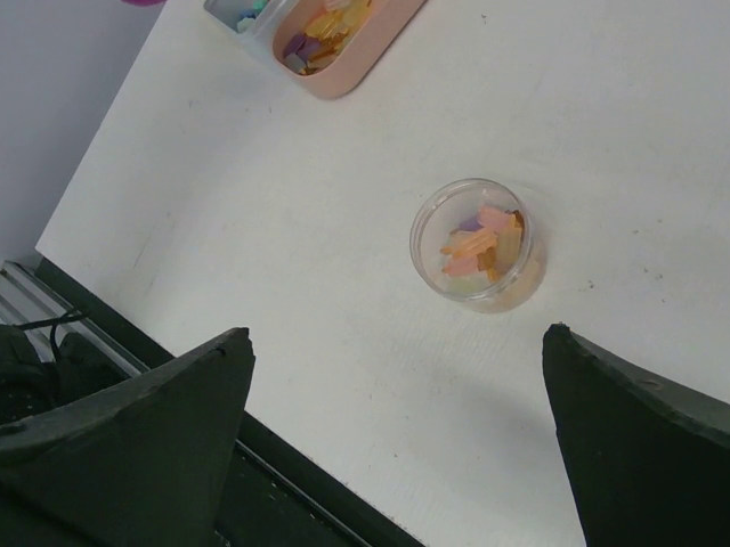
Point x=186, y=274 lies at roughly 53.0cm from the camera.
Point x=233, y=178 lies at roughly 53.5cm from the camera.
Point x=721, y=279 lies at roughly 29.1cm from the camera.
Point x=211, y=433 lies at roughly 11.8cm from the camera.
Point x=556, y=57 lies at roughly 38.9cm from the camera.
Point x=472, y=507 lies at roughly 32.7cm from the camera.
